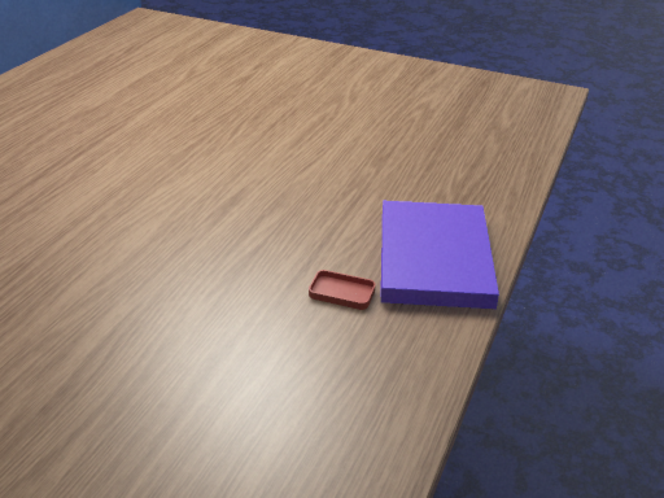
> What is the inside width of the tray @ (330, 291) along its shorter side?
~2in
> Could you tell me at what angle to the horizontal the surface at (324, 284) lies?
~2 degrees
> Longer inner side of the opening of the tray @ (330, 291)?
~3in
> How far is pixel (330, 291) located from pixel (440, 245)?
~6in
